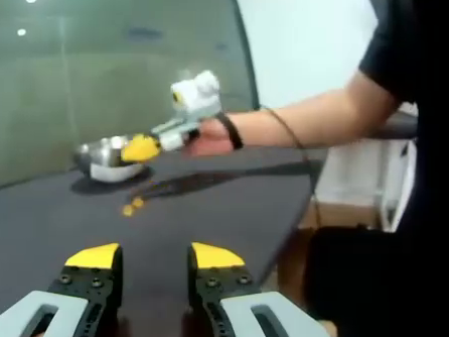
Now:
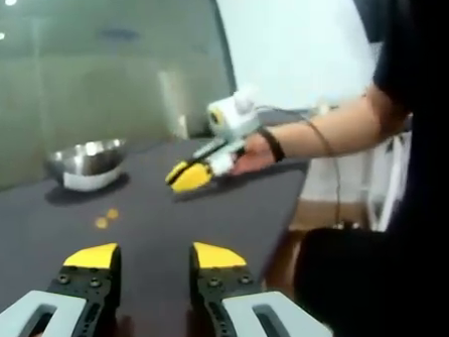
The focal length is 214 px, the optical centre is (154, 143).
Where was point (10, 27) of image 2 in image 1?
[34, 24]
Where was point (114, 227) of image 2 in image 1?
[137, 216]
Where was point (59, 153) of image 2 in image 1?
[86, 146]
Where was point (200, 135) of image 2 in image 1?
hidden
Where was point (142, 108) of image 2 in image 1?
[164, 105]
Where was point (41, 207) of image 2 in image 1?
[66, 197]
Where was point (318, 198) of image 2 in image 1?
[333, 200]
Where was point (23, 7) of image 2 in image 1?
[45, 5]
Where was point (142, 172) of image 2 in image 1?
[164, 166]
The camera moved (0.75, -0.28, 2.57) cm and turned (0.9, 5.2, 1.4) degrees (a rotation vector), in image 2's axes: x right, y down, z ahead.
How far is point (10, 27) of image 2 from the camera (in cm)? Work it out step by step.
Match in image 1: (34, 24)
Lens distortion: too large to triangulate
Estimated depth ≈ 56.4 cm
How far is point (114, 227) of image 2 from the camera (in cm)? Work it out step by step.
Match in image 1: (137, 216)
Lens distortion: too large to triangulate
Estimated depth ≈ 28.0 cm
